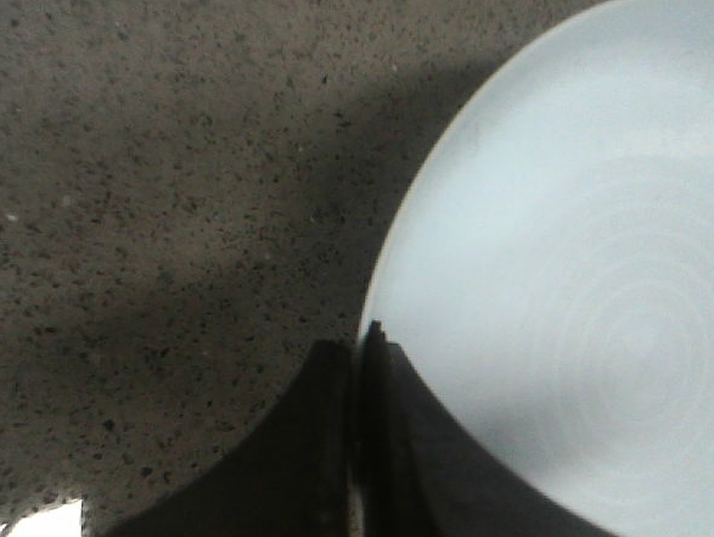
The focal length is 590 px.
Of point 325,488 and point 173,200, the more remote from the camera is point 173,200.
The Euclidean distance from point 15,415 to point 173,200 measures 8 cm.
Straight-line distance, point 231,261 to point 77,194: 5 cm.
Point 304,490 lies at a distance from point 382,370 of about 4 cm.
